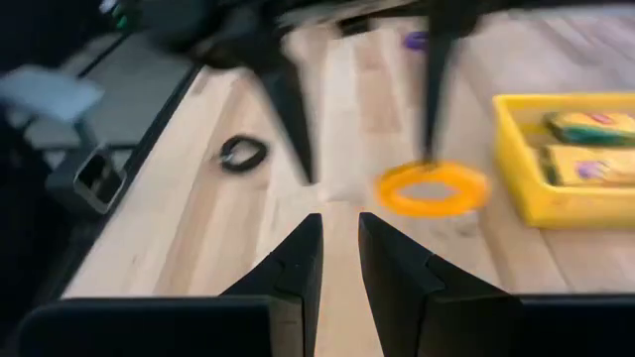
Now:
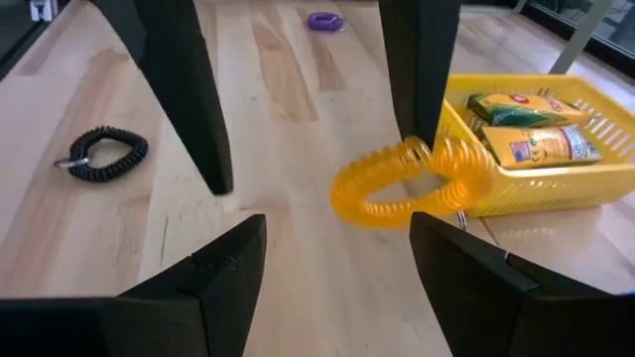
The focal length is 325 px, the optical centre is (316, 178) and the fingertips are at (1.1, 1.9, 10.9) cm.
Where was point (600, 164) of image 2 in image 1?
out of view
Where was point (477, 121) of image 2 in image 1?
[550, 139]
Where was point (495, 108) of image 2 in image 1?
[568, 127]
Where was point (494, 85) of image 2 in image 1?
[573, 104]
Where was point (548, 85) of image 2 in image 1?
out of view
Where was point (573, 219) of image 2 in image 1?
out of view
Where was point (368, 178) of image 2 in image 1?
[392, 183]
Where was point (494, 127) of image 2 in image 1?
[563, 146]
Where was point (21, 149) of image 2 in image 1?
[193, 147]
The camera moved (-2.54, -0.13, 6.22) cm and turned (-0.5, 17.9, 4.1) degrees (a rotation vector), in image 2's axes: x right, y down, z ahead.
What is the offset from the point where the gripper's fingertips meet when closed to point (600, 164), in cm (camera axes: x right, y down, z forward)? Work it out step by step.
Match in image 1: out of view, so can't triangulate
Depth ~ 25.0 cm
Right of the camera ~ 22.2 cm
Down from the camera ~ -1.1 cm
Offset = (right, down, depth) - fingertips = (22.2, -1.1, 25.0) - (1.1, 1.9, 10.9) = (21.1, -3.0, 14.1) cm
Between the fingers? no
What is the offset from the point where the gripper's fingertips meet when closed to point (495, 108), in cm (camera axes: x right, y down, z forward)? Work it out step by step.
Match in image 1: (568, 127)
Lens distortion: small
Corrected for the turn = (568, 127) rotated by (0.5, -17.9, -4.1) degrees = (430, 121)
Shift in x = 430 - 495 = -65 px
Pixels from centre = 430 - 316 = 114 px
Depth = (focal length * move right - pixels from centre * move ahead) / shift = (325 * (-2.54) - 114 * 6.22) / (-65) = (-825.5 - 709.08) / (-65) = -1534.58 / (-65) = 23.6 cm
Right of the camera = (x - centre x) * depth / focal length = (495 - 316) * 23.6 / 325 = 13.0 cm
Down from the camera = (y - centre y) * depth / focal length = (108 - 178) * 23.6 / 325 = -5.1 cm
Offset = (right, down, depth) - fingertips = (13.0, -5.1, 23.6) - (1.1, 1.9, 10.9) = (11.9, -7.0, 12.7) cm
Between the fingers? no
